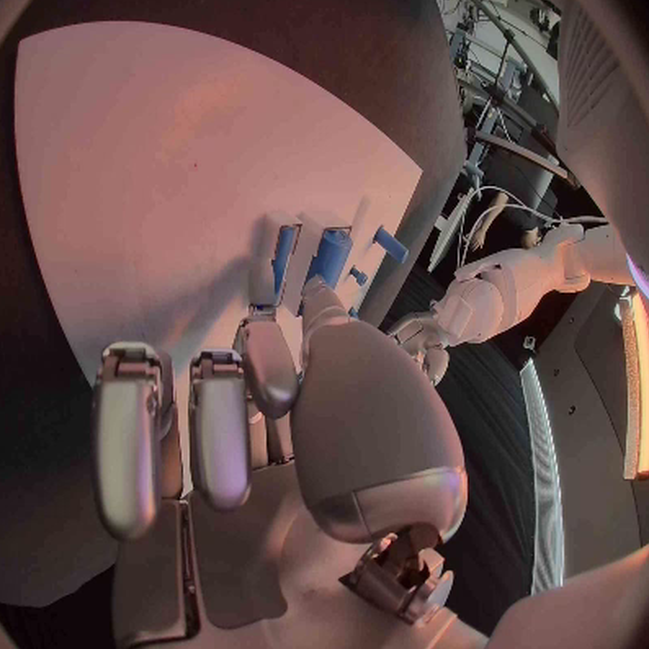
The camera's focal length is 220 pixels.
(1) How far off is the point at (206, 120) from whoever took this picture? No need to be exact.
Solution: 3 in
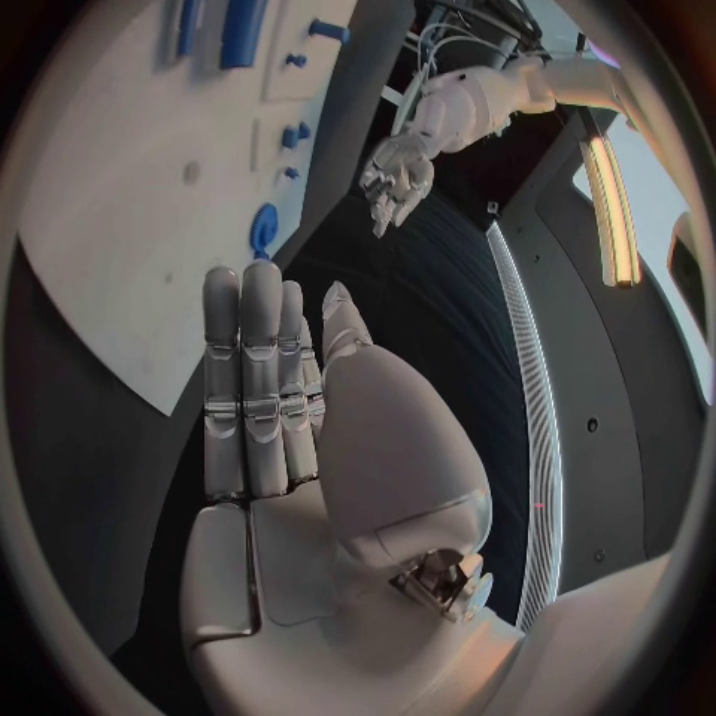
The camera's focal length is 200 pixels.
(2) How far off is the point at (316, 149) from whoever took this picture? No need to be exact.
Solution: 12 in
